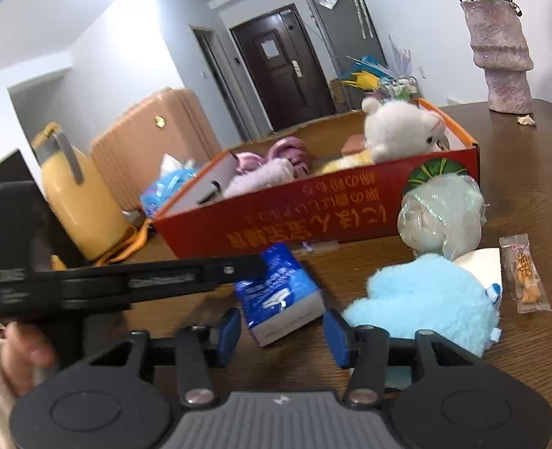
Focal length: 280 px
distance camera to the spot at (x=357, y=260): 0.22 meters
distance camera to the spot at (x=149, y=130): 0.54 meters
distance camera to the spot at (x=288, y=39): 3.87 meters
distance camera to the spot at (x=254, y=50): 4.05 meters
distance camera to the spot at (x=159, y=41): 2.22 meters
